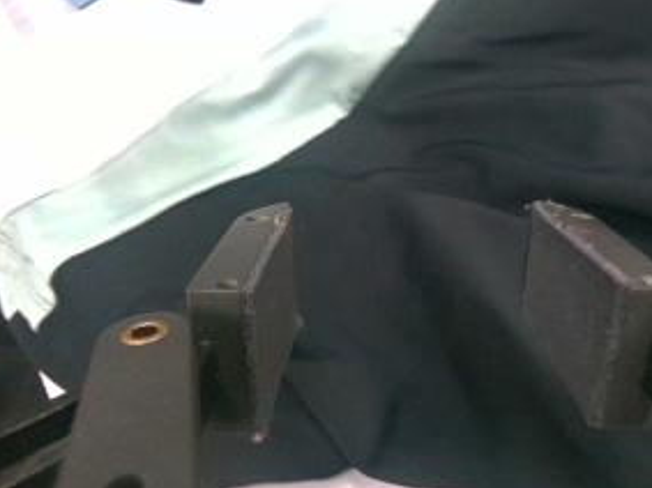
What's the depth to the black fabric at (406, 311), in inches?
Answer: The black fabric at (406, 311) sits about 7.2 in away.
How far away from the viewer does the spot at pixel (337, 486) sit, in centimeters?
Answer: Close to 16.9 cm.
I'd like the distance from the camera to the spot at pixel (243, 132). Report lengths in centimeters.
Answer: Roughly 25.5 cm from the viewpoint.
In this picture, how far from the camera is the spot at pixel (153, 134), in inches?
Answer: Estimated at 10.8 in.
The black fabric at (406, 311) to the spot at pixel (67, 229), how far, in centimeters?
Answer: Around 18.1 cm, point to point.
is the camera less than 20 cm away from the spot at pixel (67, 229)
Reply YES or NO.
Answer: NO
